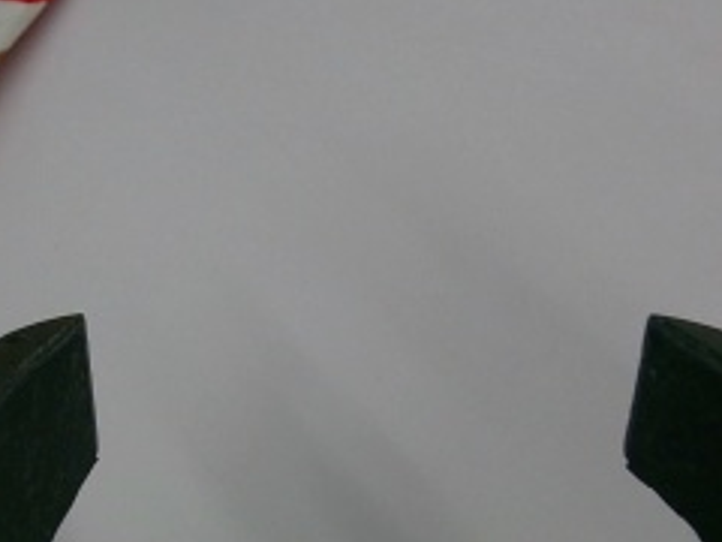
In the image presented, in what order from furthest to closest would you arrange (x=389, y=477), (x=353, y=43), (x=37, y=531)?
(x=353, y=43) > (x=389, y=477) > (x=37, y=531)

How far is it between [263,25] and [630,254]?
171 millimetres

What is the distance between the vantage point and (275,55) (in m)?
0.266

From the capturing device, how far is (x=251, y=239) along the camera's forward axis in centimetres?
21.1

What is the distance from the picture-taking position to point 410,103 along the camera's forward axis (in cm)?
26.2

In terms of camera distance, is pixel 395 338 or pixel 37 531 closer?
pixel 37 531

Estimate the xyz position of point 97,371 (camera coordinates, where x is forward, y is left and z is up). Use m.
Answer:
(0.176, 0.074, -0.028)

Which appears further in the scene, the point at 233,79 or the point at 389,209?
the point at 233,79

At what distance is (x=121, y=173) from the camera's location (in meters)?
0.218

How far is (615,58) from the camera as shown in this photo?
29.8cm

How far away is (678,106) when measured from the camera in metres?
0.285

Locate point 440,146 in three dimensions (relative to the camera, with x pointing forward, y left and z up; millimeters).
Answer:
(250, -29, 46)

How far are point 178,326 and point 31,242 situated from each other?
0.185ft

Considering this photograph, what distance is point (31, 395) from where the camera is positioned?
2.95 inches

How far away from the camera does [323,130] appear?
0.805ft

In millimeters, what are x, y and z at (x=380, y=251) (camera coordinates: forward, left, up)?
(216, -6, 6)

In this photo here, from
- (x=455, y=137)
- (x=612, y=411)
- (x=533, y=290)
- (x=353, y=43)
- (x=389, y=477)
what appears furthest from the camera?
(x=353, y=43)

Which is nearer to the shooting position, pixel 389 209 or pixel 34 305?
pixel 34 305

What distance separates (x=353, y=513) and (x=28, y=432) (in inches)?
4.28

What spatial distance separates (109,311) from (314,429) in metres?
0.070

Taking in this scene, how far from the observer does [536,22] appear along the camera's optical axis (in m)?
0.306

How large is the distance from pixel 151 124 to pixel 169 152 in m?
0.015

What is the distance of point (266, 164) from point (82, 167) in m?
0.063
